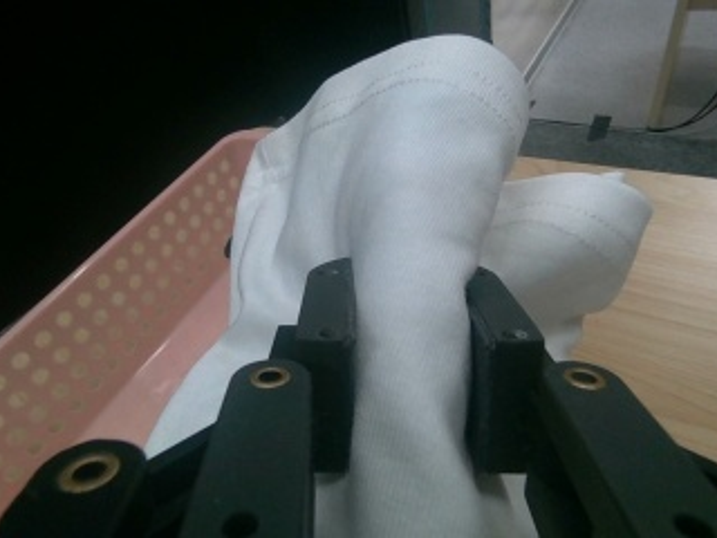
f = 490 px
Find the distance between point (30, 319) and the camera.

267 millimetres

Which one is closer up, point (110, 330) or point (352, 323)?

point (352, 323)

How far is point (227, 323) from point (460, 256)?

284 millimetres

What is the depth value of point (227, 323)?

345 millimetres

camera to point (460, 256) distance pls

87 millimetres

distance from camera to point (108, 362)?

310 millimetres

